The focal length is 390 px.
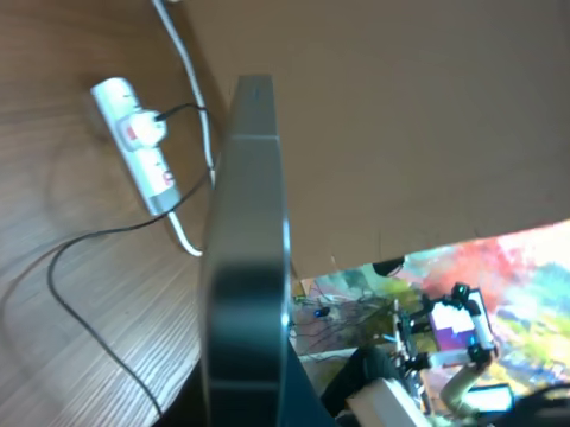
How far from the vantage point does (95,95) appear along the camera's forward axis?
0.513 m

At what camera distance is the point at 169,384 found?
19.82 inches

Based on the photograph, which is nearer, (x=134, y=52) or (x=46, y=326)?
(x=46, y=326)

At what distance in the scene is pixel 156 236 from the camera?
1.827 ft

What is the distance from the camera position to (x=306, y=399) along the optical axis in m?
0.063

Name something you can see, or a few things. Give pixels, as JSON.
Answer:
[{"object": "phone", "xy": [244, 237]}]

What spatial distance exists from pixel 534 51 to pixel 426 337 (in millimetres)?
1981

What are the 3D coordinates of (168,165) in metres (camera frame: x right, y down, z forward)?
(-0.197, -0.081, 0.632)

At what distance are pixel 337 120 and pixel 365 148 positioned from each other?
0.287ft

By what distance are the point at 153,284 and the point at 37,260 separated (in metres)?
0.174

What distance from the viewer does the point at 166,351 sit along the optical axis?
51.7cm

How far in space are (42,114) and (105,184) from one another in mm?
112

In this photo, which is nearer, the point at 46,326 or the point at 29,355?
the point at 29,355

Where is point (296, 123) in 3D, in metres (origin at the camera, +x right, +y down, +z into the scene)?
(0.024, -0.204, 0.883)

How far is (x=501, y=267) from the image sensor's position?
2429mm

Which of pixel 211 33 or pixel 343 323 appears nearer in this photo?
pixel 211 33

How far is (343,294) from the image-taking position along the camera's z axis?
8.406 ft

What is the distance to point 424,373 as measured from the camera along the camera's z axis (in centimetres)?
248.5
